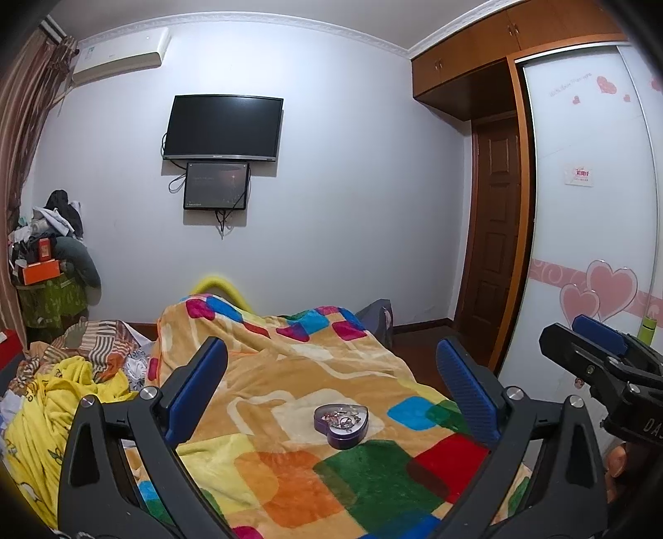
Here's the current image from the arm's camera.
Distance (the patchwork blanket located at (290, 469), the spot at (291, 423)) (m): 0.13
camera range to the spot at (371, 200) (m): 1.79
the patchwork blanket located at (290, 469) camera range (m): 0.28
far object the spot at (244, 216) vs the spot at (495, 299): spot at (495, 299)
the spot at (492, 175) rearward offset from the spot at (291, 423) (m): 1.37
